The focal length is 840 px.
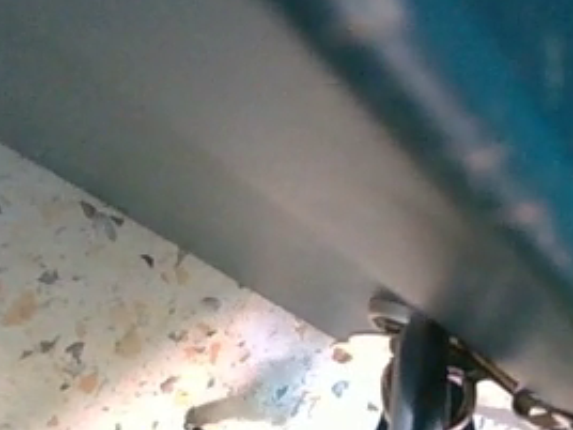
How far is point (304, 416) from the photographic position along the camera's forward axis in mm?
140

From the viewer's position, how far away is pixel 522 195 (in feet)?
0.147

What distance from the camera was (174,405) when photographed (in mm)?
119

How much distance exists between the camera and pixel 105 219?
0.344 ft

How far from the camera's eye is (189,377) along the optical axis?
0.120m

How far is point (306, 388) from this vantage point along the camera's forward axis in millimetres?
139

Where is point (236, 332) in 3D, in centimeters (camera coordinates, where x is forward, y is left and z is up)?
(12.4, 0.7, -1.7)

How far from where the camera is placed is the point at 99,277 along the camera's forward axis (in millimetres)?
106

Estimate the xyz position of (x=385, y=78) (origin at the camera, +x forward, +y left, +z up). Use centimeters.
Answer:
(3.9, -0.5, 0.6)

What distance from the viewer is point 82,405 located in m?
0.108

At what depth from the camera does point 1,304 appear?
0.320 ft

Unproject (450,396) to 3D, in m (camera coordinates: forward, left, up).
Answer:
(0.081, -0.016, -0.018)
